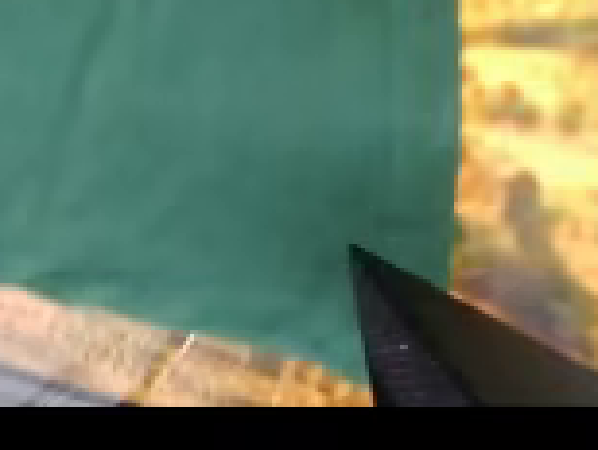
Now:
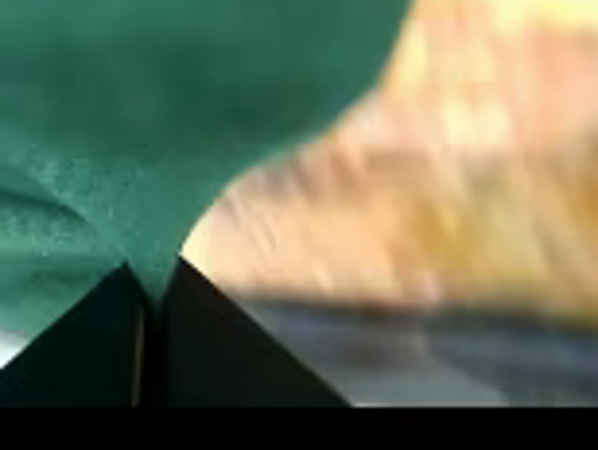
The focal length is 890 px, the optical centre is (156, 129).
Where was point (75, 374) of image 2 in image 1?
on the gripper
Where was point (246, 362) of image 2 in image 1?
on the gripper
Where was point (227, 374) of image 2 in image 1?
on the gripper
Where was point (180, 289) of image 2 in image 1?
on the gripper
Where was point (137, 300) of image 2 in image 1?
on the gripper
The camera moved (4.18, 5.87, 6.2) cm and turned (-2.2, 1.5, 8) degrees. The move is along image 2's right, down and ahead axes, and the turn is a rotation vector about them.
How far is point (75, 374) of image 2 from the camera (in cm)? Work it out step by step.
Same point in image 1: it moves with the camera, so can't triangulate
Depth by eye: about 13.4 cm
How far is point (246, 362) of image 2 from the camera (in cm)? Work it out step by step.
Same point in image 1: it moves with the camera, so can't triangulate
Depth by eye: about 13.8 cm
